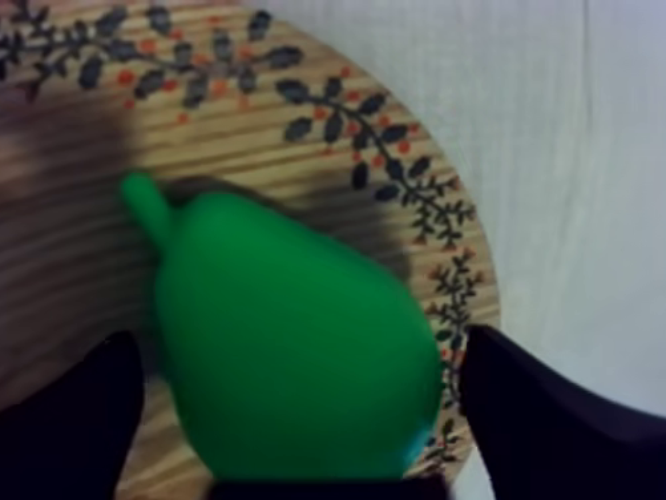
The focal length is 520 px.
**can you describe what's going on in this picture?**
a smooth green toy-like pear is lying on a round, wood-look plate or board with a leafy border. dark gripper fingers reach in from the bottom corners on either side of it. the round piece sits on a pale surface.

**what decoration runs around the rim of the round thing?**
it has a border of dark leafy sprigs with small red-orange berries.

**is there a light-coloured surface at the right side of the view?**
yes, there is

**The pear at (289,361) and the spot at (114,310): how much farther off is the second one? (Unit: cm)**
about 3.0 centimeters

